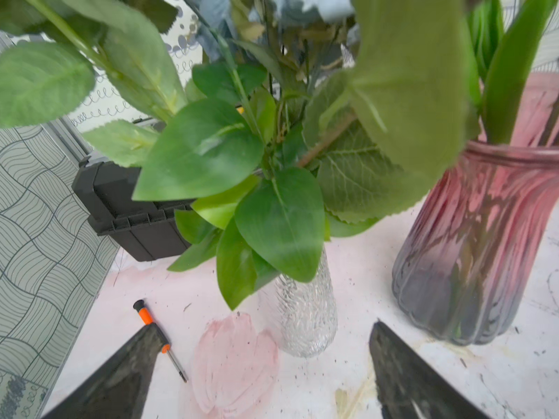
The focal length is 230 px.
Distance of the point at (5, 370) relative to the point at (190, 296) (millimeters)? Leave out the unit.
247
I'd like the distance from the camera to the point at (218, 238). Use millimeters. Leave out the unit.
130
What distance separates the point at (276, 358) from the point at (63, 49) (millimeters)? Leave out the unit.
303
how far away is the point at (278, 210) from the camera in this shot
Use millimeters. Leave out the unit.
111
